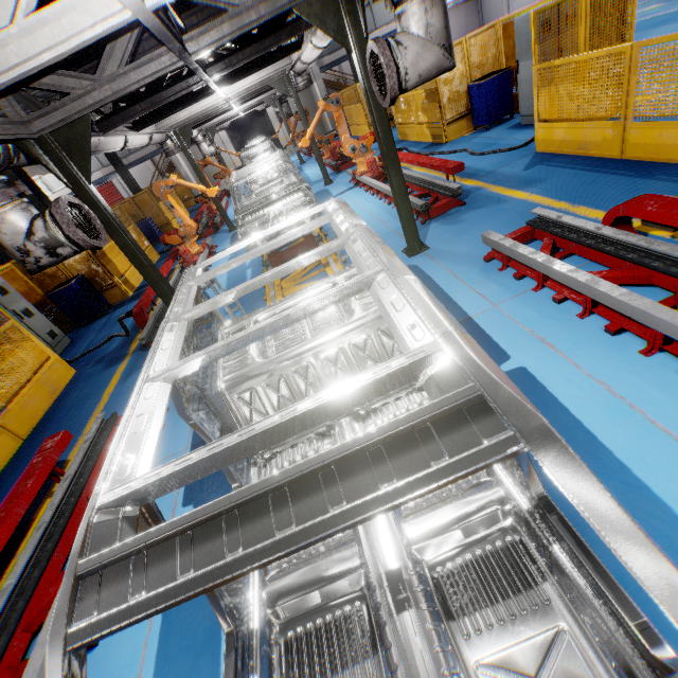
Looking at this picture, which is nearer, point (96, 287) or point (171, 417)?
point (171, 417)

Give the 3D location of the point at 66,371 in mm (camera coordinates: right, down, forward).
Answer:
(-5843, 692, 7262)

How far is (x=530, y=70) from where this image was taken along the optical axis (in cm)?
789

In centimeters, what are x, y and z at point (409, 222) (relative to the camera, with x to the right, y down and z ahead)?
(111, -184, 536)

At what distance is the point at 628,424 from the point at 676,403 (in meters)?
0.36

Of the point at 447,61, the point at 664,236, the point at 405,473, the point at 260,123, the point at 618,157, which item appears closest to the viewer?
the point at 405,473

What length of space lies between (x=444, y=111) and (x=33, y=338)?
38.8 feet

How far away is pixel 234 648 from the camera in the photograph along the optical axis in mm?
1723

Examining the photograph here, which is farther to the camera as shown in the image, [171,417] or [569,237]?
[171,417]

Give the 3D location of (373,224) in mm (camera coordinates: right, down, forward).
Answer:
(757, -2528, 7457)

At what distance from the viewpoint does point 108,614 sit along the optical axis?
86 centimetres

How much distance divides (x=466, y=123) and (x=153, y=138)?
351 inches

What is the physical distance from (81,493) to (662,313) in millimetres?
5782

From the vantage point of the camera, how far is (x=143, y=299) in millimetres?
7570

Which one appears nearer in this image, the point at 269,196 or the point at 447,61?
the point at 447,61

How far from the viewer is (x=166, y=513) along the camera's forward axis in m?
3.40

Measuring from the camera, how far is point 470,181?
7.18 metres

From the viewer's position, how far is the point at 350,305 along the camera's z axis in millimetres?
3006

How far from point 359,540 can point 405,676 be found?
2.10 feet

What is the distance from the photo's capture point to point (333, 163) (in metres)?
13.0

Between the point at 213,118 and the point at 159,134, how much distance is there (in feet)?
18.3

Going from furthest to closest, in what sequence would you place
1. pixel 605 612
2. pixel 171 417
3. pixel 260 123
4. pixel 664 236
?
pixel 260 123 > pixel 171 417 > pixel 664 236 > pixel 605 612

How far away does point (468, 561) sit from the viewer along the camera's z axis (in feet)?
6.14
